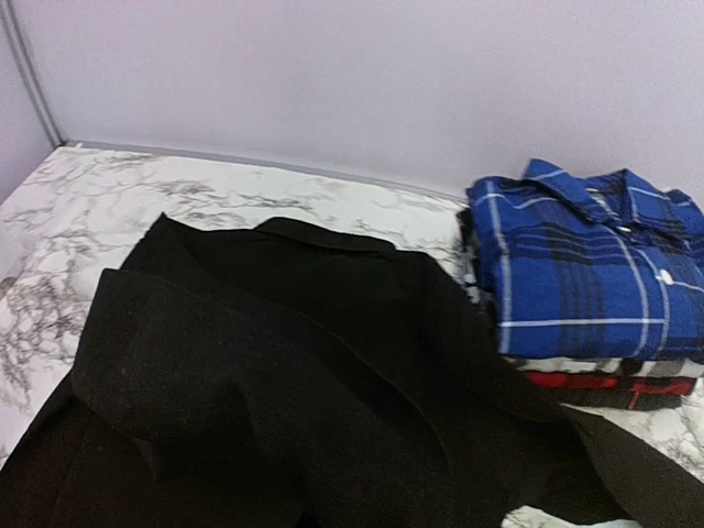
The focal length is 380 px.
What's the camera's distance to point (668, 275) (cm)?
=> 21.1 cm
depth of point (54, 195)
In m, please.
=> 0.499 m
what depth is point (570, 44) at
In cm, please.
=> 30.3 cm
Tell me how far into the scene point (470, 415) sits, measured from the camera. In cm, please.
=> 25.2 cm
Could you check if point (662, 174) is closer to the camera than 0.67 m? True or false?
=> true
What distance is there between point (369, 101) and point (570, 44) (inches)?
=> 9.7 in
